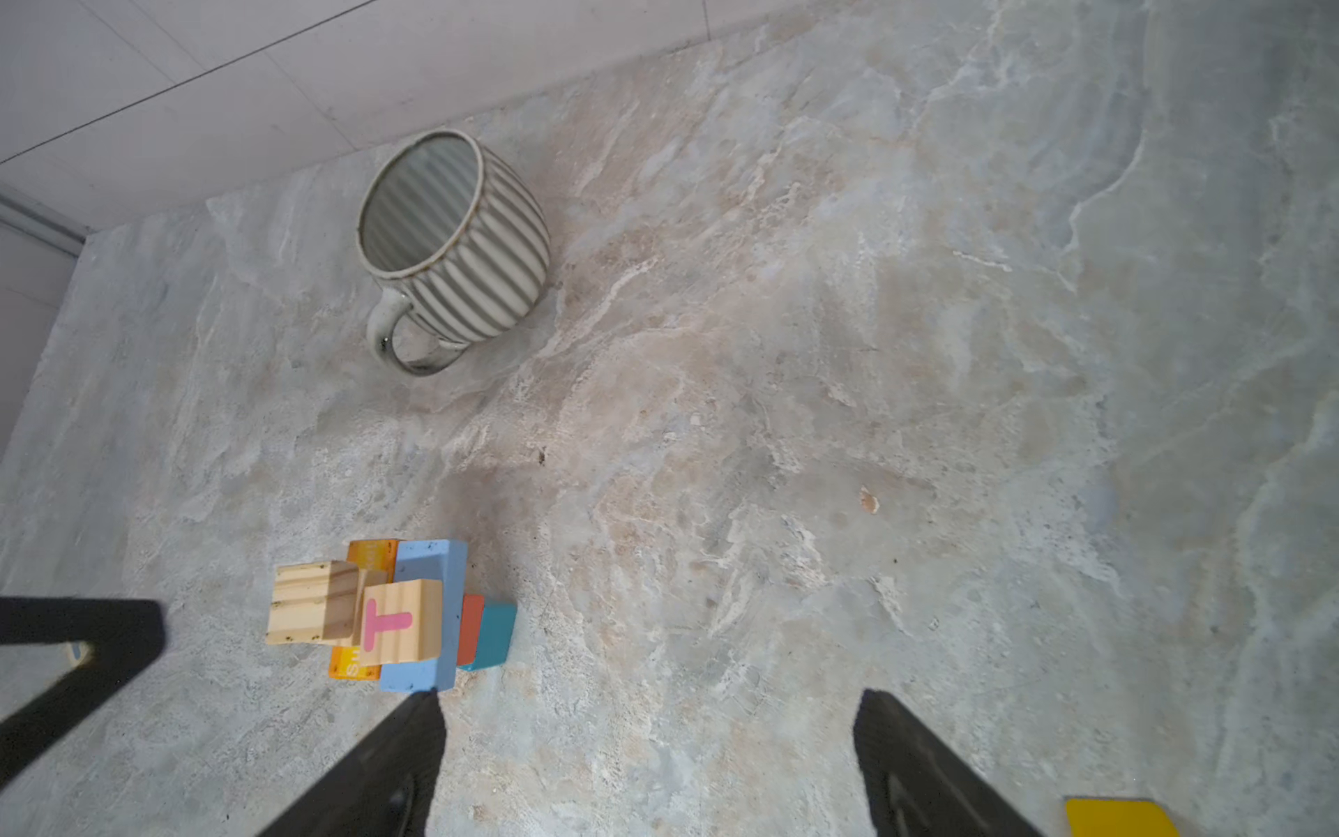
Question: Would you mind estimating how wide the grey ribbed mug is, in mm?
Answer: Approximately 94 mm

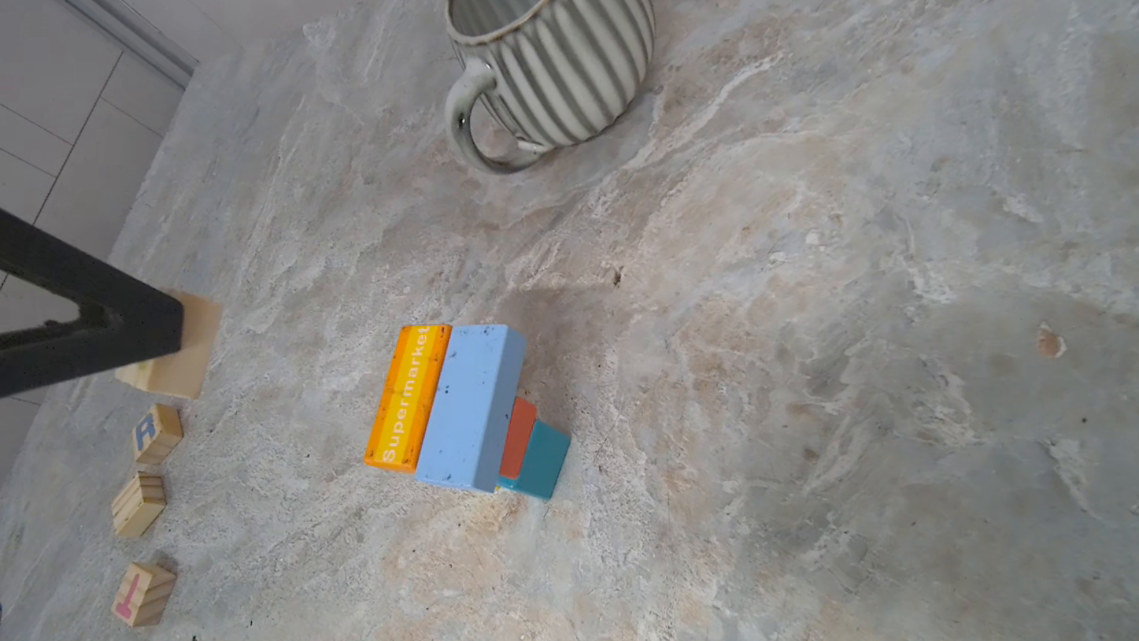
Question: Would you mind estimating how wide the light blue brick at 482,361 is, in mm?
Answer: Approximately 31 mm

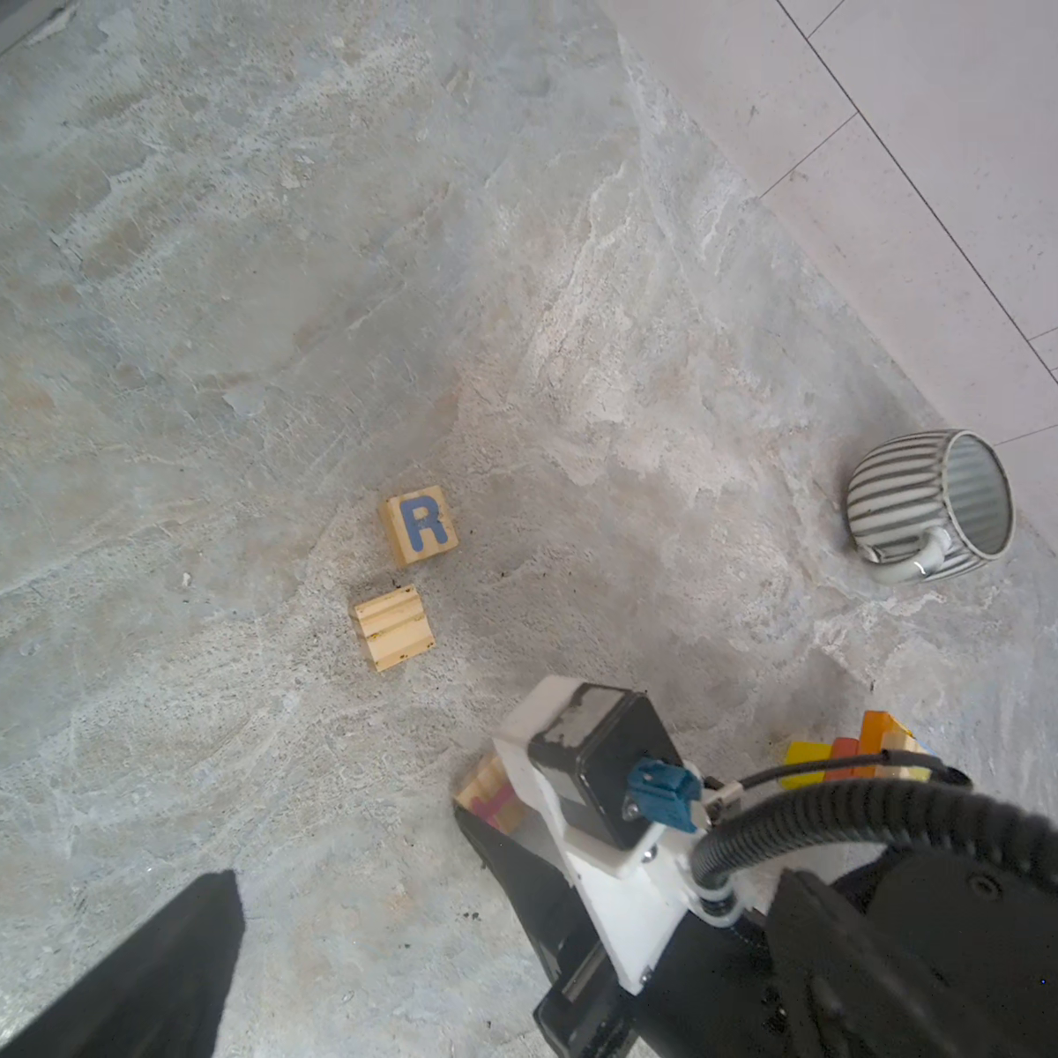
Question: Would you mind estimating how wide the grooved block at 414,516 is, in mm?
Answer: Approximately 31 mm

